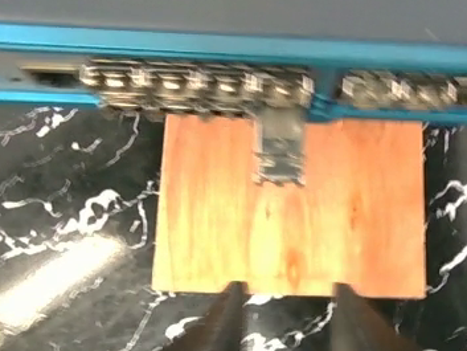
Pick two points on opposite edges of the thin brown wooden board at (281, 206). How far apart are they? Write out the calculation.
Physical span ≈ 22.3 cm
Edges: (158, 203), (424, 210)
Span in pixels = sqrt((424 - 158)^2 + (210 - 203)^2) = 266 px
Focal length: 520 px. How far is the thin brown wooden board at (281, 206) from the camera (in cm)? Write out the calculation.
Distance from the camera = focal length * physical span / span in pixels = 520 * 22.3 / 266 = 43.6 cm
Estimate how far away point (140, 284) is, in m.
0.435
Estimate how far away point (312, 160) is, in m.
0.441
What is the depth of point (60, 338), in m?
0.426
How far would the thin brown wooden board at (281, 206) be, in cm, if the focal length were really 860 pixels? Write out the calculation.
Distance from the camera = focal length * physical span / span in pixels = 860 * 22.3 / 266 = 72.1 cm
